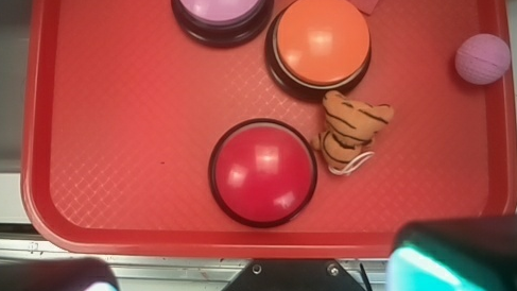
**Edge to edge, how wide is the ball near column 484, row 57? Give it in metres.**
0.043 metres.

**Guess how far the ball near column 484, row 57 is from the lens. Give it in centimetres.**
27.3 centimetres.

